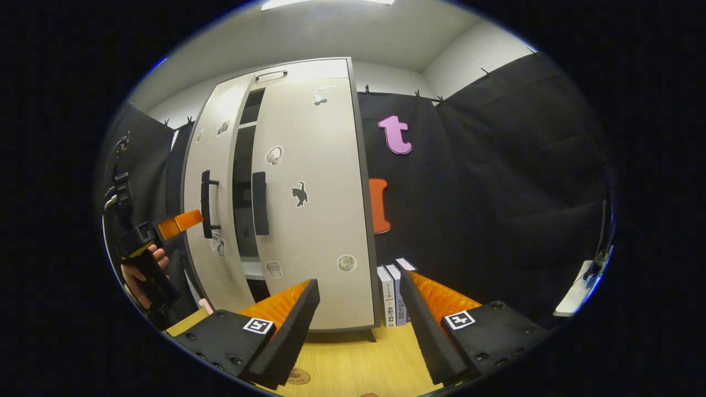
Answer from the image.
Need to know the nearer one: the point at (457, 102) or the cabinet at (287, 193).
(1) the point at (457, 102) (2) the cabinet at (287, 193)
(2)
Need to know the nearer one: the point at (357, 169) or the point at (452, 83).
(1) the point at (357, 169) (2) the point at (452, 83)
(1)
Need to know the nearer one: the point at (238, 191) or the point at (250, 100).
(1) the point at (250, 100) (2) the point at (238, 191)
(1)
Need to know the nearer one: the point at (433, 203) or the point at (344, 268).
(1) the point at (344, 268) (2) the point at (433, 203)
(1)
So how far is the point at (457, 102) from the cabinet at (287, 193)?
(1) 249.2 cm (2) 114.7 cm
(2)
